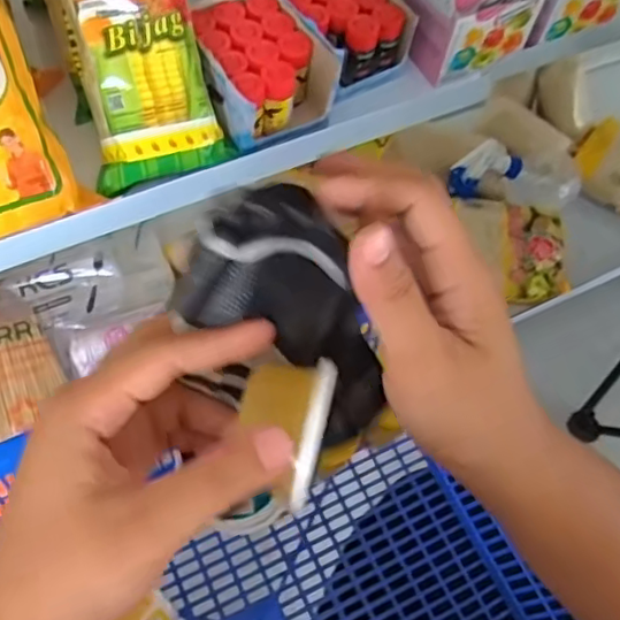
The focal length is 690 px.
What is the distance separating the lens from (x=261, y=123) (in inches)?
19.28

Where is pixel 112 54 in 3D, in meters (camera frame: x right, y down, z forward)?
(-0.125, -0.161, 0.423)

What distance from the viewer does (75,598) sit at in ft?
0.733

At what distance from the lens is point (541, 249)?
0.963 metres

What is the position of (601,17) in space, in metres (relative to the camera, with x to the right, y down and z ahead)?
(0.240, -0.242, 0.579)

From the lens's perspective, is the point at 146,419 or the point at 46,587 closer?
the point at 46,587

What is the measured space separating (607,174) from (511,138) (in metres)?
0.146

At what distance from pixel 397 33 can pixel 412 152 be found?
1.486ft

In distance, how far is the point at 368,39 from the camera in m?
0.505

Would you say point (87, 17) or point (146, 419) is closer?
point (146, 419)

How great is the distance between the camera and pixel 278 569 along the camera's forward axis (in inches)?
16.46

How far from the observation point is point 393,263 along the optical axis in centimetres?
24.9

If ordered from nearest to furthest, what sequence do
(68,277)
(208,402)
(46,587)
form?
(46,587)
(208,402)
(68,277)

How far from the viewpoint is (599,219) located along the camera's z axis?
3.377 ft

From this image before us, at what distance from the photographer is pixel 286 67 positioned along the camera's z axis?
1.539 feet

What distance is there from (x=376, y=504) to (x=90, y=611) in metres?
0.243

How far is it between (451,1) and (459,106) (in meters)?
0.634

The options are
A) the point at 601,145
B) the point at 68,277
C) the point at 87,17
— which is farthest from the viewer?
the point at 601,145

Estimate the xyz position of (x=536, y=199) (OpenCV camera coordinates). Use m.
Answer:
(0.324, -0.159, 1.011)

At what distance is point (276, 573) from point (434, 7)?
1.342ft

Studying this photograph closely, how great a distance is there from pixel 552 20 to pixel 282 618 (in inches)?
18.90

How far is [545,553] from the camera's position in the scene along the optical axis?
0.300 meters

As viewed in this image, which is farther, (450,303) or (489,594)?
(489,594)
